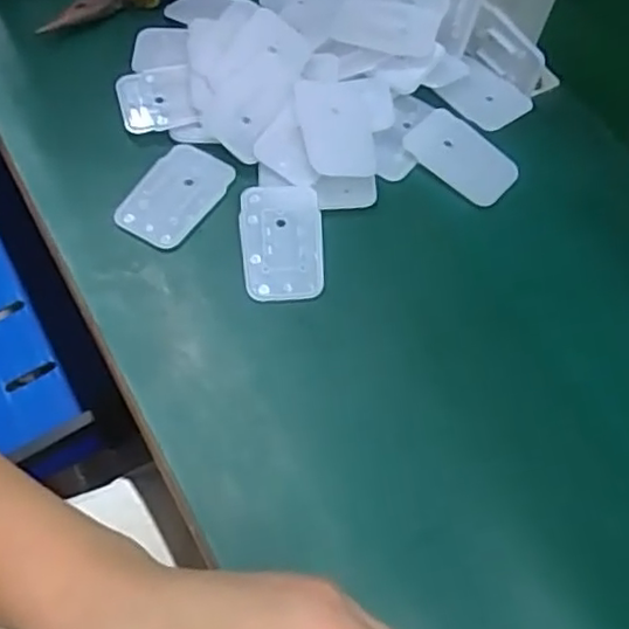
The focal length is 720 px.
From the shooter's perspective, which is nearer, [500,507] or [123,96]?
[500,507]

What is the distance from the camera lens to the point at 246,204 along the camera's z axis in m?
0.413

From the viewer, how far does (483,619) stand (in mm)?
329

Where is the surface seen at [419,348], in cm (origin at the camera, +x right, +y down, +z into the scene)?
(5.7, 1.9, 39.1)

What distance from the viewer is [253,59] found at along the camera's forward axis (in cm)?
43.7

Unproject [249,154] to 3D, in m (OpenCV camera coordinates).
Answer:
(-0.038, -0.094, 0.426)

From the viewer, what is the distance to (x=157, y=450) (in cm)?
35.5

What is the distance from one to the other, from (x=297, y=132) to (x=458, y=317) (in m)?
0.146

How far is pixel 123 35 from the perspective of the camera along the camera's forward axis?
1.540ft

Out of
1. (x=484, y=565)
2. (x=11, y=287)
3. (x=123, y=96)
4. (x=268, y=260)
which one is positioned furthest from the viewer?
(x=11, y=287)

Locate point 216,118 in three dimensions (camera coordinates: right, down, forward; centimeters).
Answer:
(-5.8, -11.7, 42.9)

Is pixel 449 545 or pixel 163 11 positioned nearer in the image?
pixel 449 545

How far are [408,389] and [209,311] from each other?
0.373 ft

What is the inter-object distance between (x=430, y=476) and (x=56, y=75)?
339 millimetres

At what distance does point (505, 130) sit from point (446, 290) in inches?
4.85

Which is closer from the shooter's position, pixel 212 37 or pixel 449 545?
pixel 449 545

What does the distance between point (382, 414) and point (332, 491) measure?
0.047m

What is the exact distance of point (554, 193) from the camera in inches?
17.38

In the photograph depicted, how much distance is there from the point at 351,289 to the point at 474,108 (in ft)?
0.514

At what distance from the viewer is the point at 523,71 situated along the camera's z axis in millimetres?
460

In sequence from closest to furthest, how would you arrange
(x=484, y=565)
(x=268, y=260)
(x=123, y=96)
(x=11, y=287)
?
(x=484, y=565) < (x=268, y=260) < (x=123, y=96) < (x=11, y=287)

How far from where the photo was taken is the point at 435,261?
1.355ft

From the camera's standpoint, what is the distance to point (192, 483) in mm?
352
